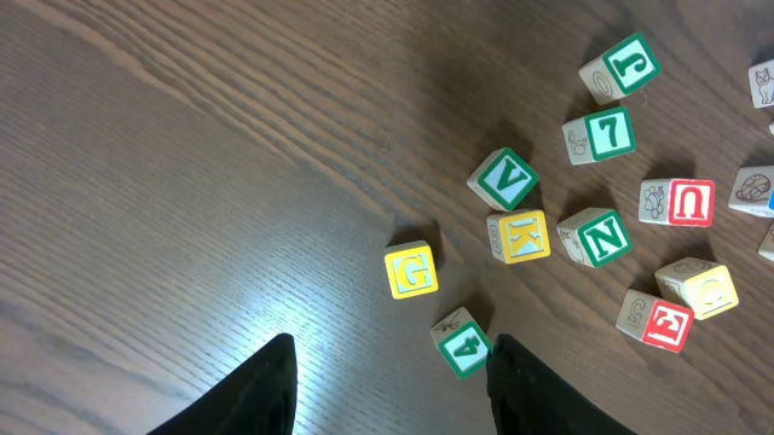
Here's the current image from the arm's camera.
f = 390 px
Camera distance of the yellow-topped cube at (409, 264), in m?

It's about 0.251 m away.

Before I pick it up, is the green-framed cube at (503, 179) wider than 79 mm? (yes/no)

No

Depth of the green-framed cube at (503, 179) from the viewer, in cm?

Roughly 24.9 cm from the viewpoint.

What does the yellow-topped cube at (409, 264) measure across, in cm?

Close to 2.9 cm.

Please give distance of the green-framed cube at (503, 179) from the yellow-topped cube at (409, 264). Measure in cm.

~8.0 cm

